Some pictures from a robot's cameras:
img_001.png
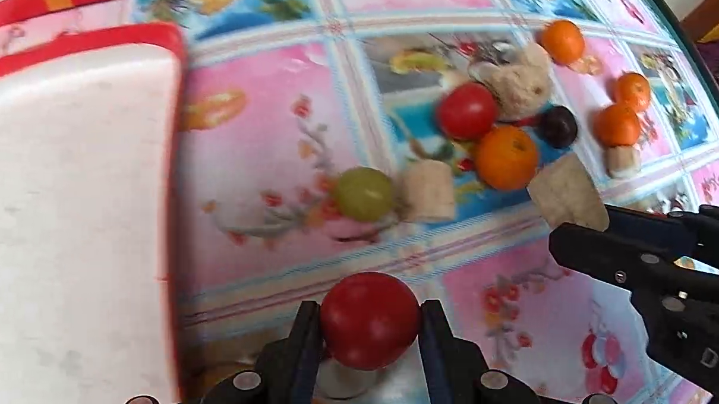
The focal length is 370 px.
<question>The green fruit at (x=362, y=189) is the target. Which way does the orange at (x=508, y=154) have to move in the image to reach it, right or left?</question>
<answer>left</answer>
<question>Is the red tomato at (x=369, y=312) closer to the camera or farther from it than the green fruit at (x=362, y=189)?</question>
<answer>closer</answer>
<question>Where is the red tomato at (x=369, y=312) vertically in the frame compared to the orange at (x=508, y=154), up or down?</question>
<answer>down</answer>
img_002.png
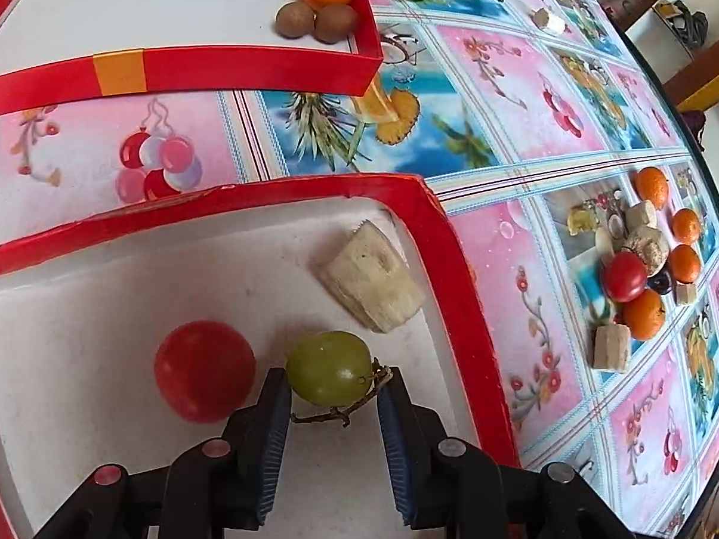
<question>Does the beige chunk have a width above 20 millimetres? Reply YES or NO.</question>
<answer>YES</answer>
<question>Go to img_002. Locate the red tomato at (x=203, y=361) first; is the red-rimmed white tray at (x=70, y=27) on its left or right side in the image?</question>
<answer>left</answer>
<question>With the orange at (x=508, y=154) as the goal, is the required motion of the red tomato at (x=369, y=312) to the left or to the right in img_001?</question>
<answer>right</answer>
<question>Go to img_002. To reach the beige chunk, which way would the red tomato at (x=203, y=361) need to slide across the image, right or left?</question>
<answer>right</answer>
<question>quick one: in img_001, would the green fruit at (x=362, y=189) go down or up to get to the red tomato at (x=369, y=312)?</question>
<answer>down</answer>
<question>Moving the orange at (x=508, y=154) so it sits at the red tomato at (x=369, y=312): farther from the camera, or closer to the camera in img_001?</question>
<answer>closer</answer>
